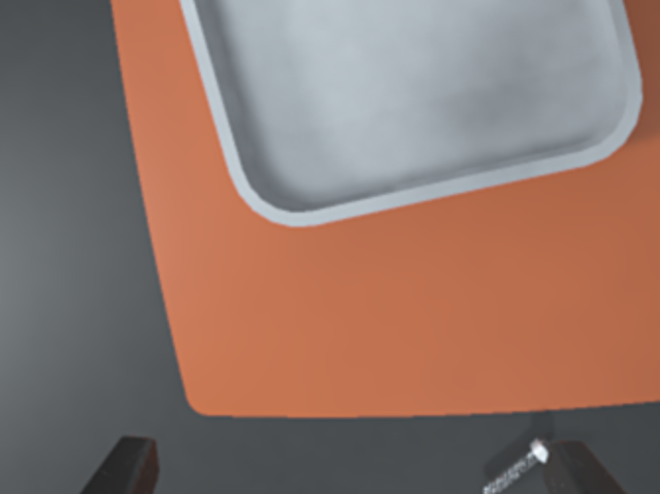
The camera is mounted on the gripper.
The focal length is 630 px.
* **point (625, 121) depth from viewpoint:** 0.276 m
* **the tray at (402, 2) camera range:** 0.305 m
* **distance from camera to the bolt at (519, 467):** 0.356 m
